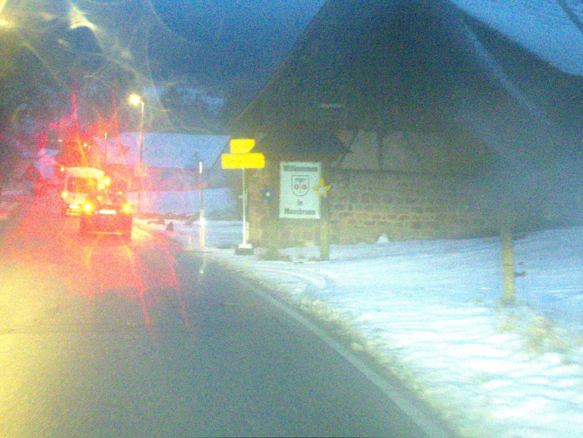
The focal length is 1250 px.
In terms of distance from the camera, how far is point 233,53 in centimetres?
3075

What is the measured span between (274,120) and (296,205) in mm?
4459

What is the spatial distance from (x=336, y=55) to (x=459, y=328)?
22330mm

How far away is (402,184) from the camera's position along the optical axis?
3371cm

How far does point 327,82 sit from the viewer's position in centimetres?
3487

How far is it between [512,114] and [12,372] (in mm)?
23279

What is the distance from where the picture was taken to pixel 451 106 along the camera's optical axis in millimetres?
32804

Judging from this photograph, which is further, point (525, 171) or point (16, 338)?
point (525, 171)

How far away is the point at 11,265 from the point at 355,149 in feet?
31.3

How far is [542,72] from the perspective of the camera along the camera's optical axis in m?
32.4

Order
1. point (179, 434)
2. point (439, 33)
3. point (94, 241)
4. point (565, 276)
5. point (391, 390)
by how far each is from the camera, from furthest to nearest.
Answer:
point (94, 241)
point (439, 33)
point (565, 276)
point (391, 390)
point (179, 434)

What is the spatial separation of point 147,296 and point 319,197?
947cm

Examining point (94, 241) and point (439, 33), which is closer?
point (439, 33)

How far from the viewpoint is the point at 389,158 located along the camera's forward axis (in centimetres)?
3385

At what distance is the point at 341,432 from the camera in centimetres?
797

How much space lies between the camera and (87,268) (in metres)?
23.9

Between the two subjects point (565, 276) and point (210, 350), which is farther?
point (565, 276)

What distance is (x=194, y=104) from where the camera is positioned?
100 ft

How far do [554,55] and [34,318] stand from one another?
2155 cm

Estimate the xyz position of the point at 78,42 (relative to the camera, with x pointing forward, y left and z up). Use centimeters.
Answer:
(5093, 871, 717)

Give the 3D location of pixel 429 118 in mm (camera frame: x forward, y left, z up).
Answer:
(33208, -3659, 2648)

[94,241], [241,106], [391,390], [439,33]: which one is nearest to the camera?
[391,390]

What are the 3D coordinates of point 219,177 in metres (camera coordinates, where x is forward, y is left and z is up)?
(30.95, 1.78, 1.02)
